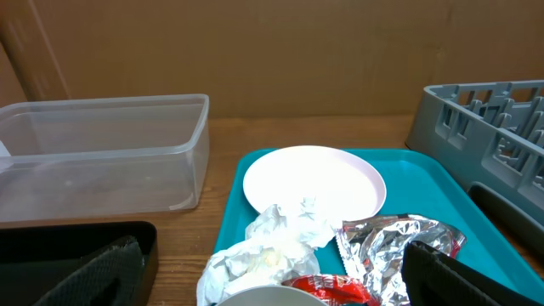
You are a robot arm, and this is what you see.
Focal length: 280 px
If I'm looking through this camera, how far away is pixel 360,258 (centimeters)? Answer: Around 26.7 centimeters.
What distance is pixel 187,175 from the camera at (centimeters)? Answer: Around 32.9 centimeters.
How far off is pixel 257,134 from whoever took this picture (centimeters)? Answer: Around 55.2 centimeters.
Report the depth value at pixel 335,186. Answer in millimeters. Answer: Around 390 millimeters.
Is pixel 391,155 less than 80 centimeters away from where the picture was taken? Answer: Yes.
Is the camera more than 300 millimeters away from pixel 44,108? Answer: Yes.
